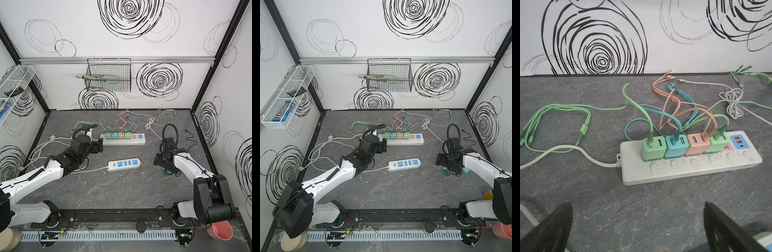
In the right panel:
How far does the long power strip at (x=688, y=170) sit to either side of the jaws (cm)? Answer in a sentence.
I'd say 10.2 centimetres to the right.
How much reach is still needed along the approach axis to get level with the long power strip at (x=688, y=170) (cm)? Answer in a sentence.
That'd be 14.7 centimetres.
